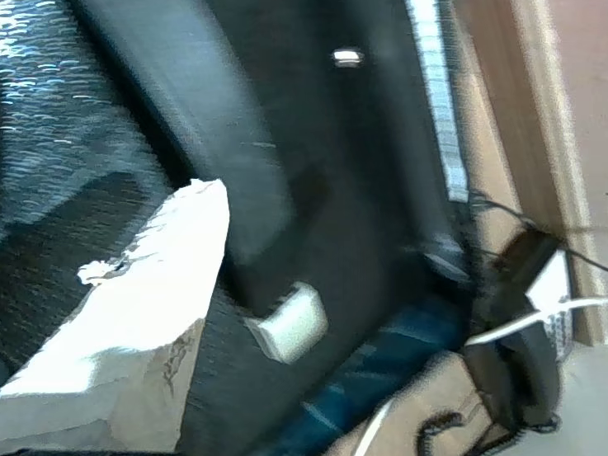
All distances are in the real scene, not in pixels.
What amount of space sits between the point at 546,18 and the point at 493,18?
45 mm

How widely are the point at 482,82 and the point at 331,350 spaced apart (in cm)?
35.0

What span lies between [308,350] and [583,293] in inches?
19.41

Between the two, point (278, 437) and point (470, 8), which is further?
point (470, 8)

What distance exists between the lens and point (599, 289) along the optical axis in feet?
1.96

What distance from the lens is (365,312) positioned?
0.28 m

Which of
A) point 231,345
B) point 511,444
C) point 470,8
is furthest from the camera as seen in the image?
point 511,444

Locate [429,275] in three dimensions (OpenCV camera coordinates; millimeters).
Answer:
(71, 27, 295)

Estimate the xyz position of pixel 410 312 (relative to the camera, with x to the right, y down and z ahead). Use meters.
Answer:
(0.060, 0.048, 0.294)

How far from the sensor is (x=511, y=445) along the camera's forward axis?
26.29 inches

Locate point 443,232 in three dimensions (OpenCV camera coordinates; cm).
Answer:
(7.5, 0.3, 27.9)

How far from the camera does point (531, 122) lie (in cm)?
49.6

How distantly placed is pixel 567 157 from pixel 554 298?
0.579 ft

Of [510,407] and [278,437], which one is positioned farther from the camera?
[510,407]

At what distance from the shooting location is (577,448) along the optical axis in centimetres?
61.8

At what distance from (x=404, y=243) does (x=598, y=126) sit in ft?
0.96

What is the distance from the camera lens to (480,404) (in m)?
0.65

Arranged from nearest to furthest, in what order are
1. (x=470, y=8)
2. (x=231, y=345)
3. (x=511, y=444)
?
(x=231, y=345)
(x=470, y=8)
(x=511, y=444)

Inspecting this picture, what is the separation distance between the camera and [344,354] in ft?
0.90

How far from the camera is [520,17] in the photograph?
432mm

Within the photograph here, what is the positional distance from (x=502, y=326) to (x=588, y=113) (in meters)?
0.23

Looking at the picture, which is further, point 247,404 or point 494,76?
point 494,76

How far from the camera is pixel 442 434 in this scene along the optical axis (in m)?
0.62
